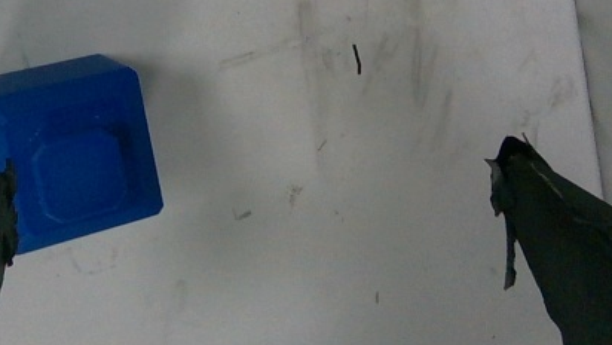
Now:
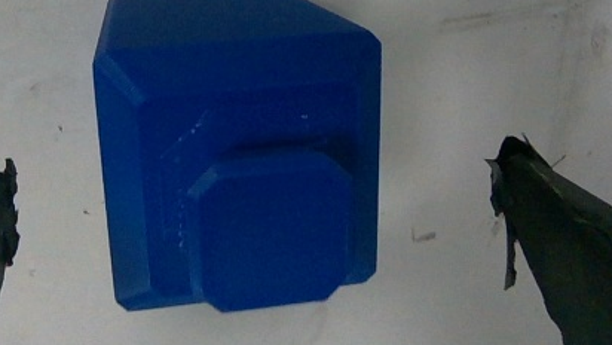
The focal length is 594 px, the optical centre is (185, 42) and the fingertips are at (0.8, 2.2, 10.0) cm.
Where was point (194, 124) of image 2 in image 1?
[36, 130]
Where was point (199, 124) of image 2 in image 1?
[39, 129]
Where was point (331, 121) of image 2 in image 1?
[112, 117]
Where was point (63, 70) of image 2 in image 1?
out of view
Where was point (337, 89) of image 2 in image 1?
[113, 99]
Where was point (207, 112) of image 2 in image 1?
[42, 122]
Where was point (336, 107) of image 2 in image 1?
[113, 109]
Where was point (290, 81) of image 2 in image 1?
[86, 98]
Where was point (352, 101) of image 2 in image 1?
[123, 105]
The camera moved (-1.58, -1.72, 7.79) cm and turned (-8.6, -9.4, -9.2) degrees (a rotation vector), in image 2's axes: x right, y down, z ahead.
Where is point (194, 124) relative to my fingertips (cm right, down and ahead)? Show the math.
Same point in image 1: (36, 130)
Lens distortion: small
Corrected for the turn = (36, 130) rotated by (8.6, 9.4, 9.2) degrees = (132, 23)
Parallax in y = 23 - 124 = -101 px
Pixels from centre = 23 - 42 = -19 px
Depth = (focal length * move down - pixels from centre * move ahead) / parallax = (594 * (-1.72) - (-19) * 7.79) / (-101) = (-1021.68 - (-148.01)) / (-101) = -873.67 / (-101) = 8.7 cm
Right of the camera = (x - centre x) * depth / focal length = (194 - 185) * 8.7 / 594 = 0.1 cm
Down from the camera = (y - centre y) * depth / focal length = (124 - 42) * 8.7 / 594 = 1.2 cm
Offset = (right, down, depth) - fingertips = (0.1, 1.2, 8.7) - (0.8, 2.2, 10.0) = (-0.7, -1.0, -1.3) cm
Between the fingers? maybe
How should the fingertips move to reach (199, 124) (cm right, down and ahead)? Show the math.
Same point in image 1: (39, 129)
Lens distortion: small
Corrected for the turn = (39, 129) rotated by (8.6, 9.4, 9.2) degrees = (135, 22)
Parallax in y = 22 - 124 = -102 px
Pixels from centre = 22 - 42 = -20 px
Depth = (focal length * move down - pixels from centre * move ahead) / parallax = (594 * (-1.72) - (-20) * 7.79) / (-102) = (-1021.68 - (-155.8)) / (-102) = -865.88 / (-102) = 8.5 cm
Right of the camera = (x - centre x) * depth / focal length = (199 - 185) * 8.5 / 594 = 0.2 cm
Down from the camera = (y - centre y) * depth / focal length = (124 - 42) * 8.5 / 594 = 1.2 cm
Offset = (right, down, depth) - fingertips = (0.2, 1.2, 8.5) - (0.8, 2.2, 10.0) = (-0.6, -1.0, -1.5) cm
Between the fingers? maybe
